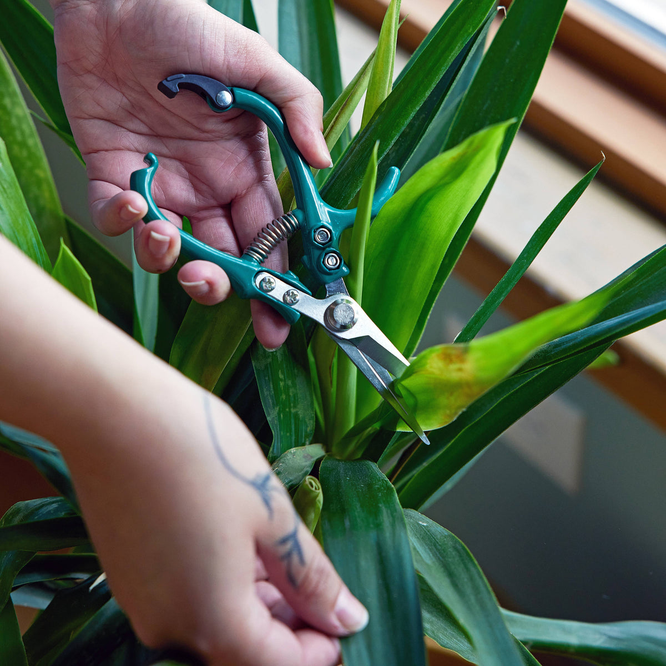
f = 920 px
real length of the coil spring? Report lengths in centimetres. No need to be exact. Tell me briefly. I'd guess 3 centimetres.
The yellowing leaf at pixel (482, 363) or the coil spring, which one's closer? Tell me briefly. Looks like the yellowing leaf.
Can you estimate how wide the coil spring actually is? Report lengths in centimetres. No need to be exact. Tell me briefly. The coil spring: about 1 centimetre.
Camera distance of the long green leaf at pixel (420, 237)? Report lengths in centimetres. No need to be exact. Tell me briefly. Around 38 centimetres.
